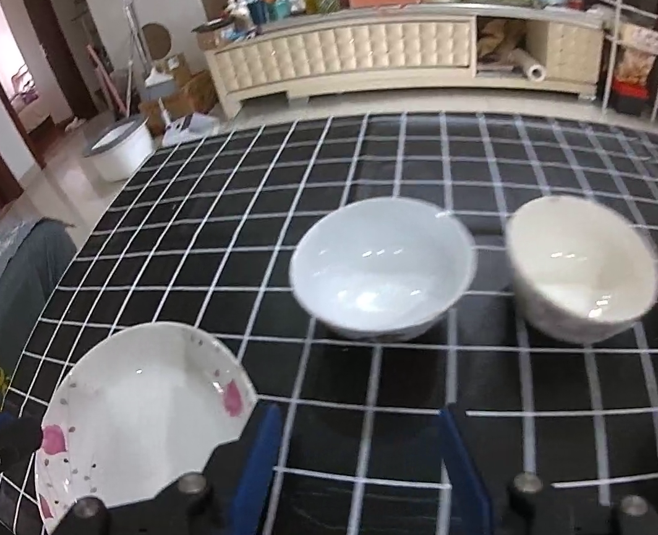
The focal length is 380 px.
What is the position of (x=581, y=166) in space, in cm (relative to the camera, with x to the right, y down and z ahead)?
(28.0, -12.3, 34.8)

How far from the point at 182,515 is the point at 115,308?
0.333m

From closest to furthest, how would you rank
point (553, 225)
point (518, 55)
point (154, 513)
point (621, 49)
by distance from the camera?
point (154, 513), point (553, 225), point (621, 49), point (518, 55)

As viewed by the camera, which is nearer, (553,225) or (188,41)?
(553,225)

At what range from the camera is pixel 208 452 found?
8.23 inches

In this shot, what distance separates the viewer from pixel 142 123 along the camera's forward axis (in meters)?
1.463

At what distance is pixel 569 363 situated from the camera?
21.1 centimetres

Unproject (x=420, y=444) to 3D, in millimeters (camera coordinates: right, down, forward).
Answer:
(54, 104, 201)

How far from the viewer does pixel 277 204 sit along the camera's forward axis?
0.385 m

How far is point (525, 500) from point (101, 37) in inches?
98.87

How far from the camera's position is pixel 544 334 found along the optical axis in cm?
23.1

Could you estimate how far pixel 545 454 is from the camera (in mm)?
177

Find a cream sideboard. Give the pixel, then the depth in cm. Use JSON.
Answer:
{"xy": [393, 53], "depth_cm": 137.9}

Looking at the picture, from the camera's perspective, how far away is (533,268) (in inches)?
9.68

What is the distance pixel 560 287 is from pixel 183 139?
63.04 inches

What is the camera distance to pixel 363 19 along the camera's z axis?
1.272 metres

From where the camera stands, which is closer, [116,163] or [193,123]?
[116,163]

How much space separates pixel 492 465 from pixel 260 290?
10.11 inches
